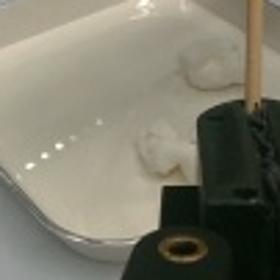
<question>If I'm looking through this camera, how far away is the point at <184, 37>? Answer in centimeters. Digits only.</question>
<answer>29.0</answer>
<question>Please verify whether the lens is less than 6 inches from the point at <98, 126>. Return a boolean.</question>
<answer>False</answer>
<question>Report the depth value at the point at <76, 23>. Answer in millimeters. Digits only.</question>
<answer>301</answer>
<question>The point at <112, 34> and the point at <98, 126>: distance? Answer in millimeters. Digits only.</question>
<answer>68</answer>
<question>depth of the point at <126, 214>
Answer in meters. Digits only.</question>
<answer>0.209</answer>
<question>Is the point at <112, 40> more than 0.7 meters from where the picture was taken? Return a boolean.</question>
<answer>False</answer>
